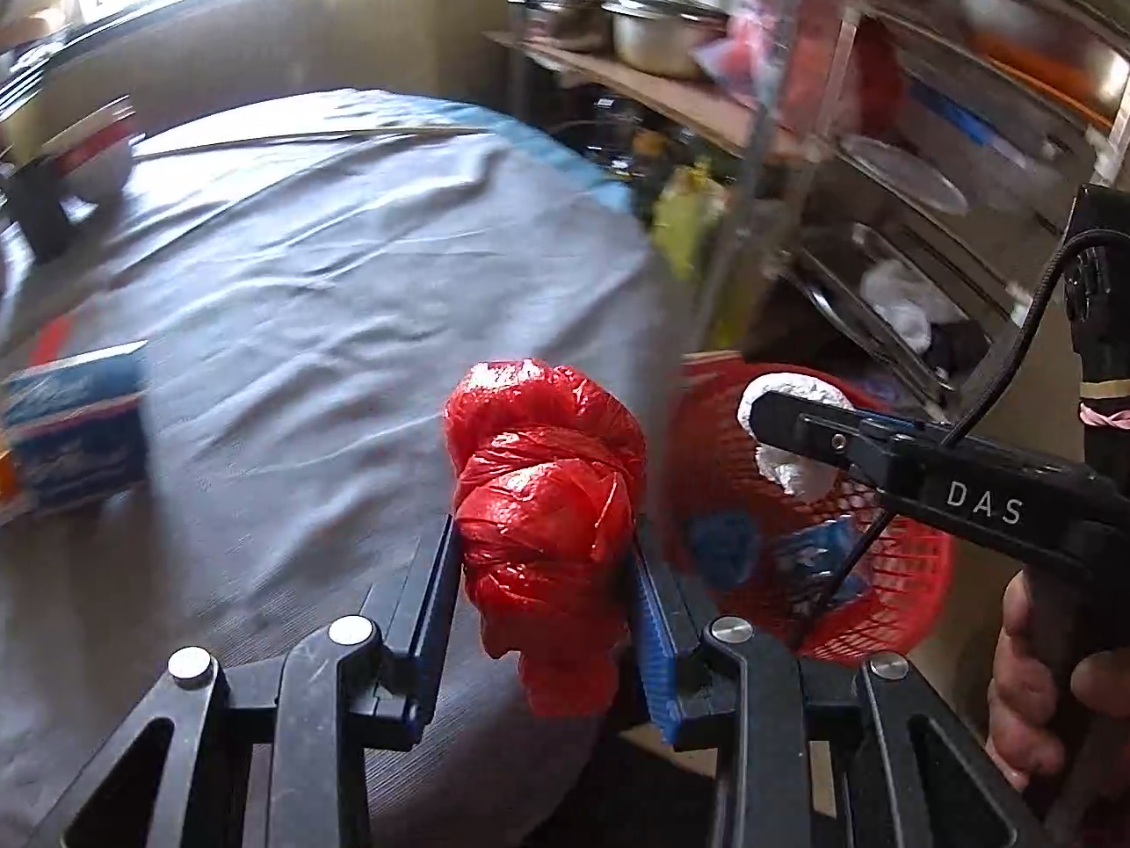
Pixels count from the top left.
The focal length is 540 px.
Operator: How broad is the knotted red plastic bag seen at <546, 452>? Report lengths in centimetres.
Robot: 3.5 cm or so.
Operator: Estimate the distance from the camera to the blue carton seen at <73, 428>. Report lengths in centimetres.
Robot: The blue carton seen at <73, 428> sits about 19.6 cm away.
